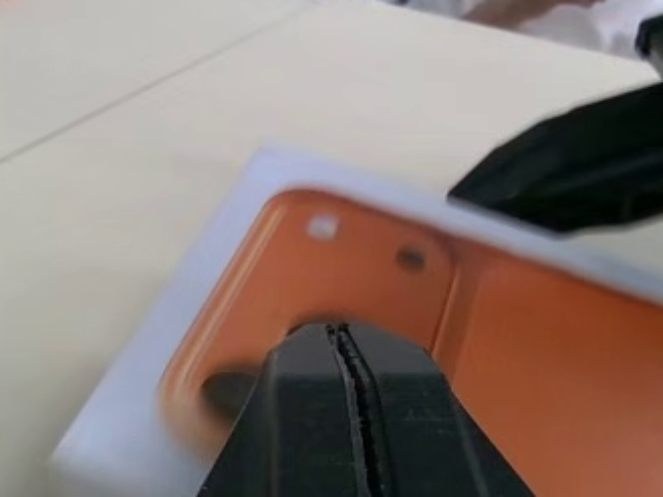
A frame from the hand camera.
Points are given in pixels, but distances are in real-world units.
From the spot at (x=166, y=373), how far is the spot at (x=337, y=429)?
0.062 metres

Of the spot at (x=373, y=200) and the spot at (x=77, y=101), which is a longer way from the camera?
the spot at (x=77, y=101)

The spot at (x=166, y=373) or the spot at (x=291, y=439): which one is nearer the camera?
the spot at (x=291, y=439)

